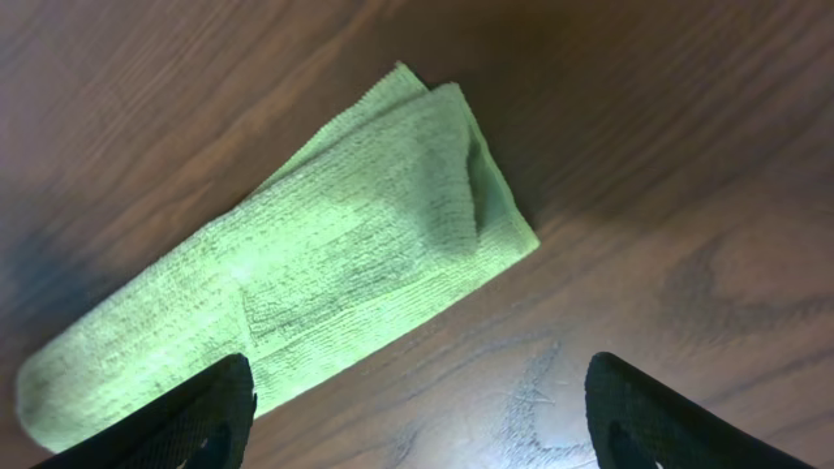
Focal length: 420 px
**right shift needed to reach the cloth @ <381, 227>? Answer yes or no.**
No.

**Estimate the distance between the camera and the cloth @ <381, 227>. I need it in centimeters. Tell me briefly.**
The depth is 19.3 centimetres.

